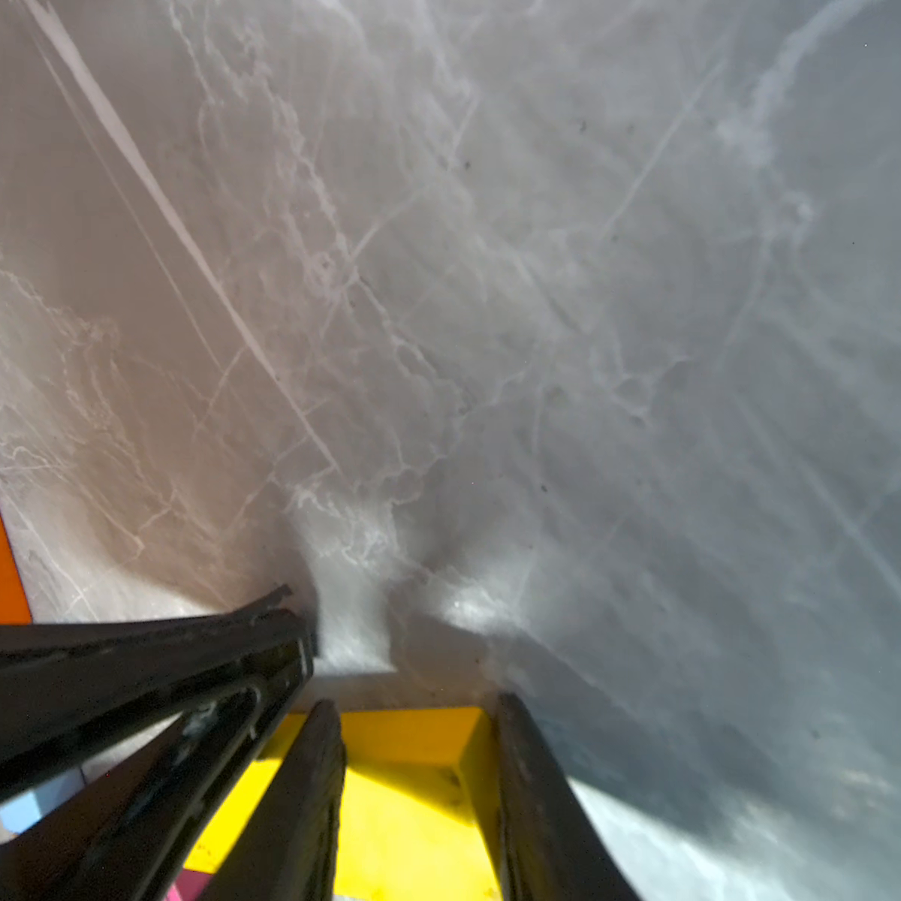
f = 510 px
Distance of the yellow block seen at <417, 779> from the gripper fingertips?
roughly 8 millimetres

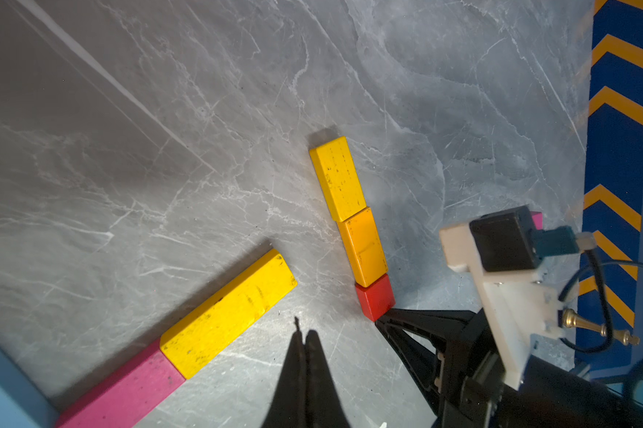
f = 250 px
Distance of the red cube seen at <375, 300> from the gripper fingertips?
roughly 146 millimetres

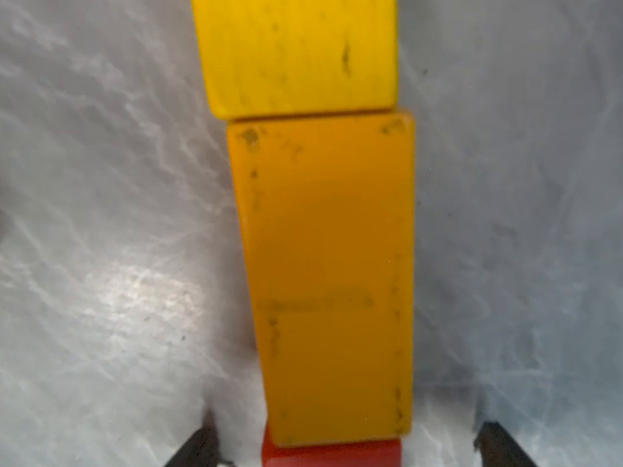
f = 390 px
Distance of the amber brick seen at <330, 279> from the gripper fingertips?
roughly 51 millimetres

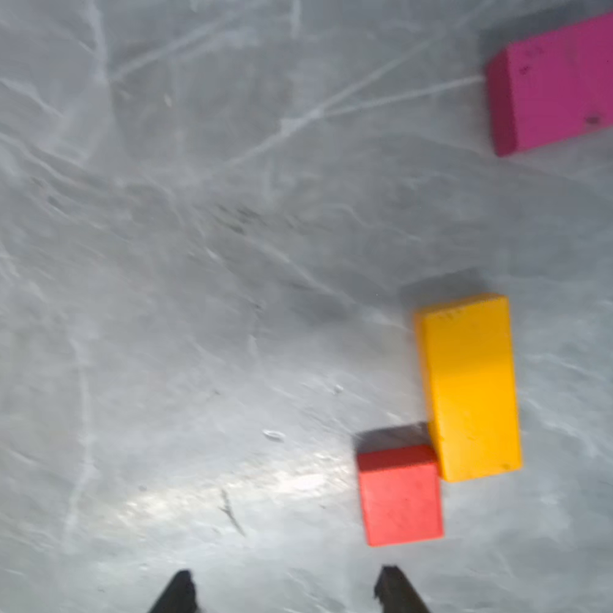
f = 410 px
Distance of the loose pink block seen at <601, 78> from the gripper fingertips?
roughly 162 millimetres

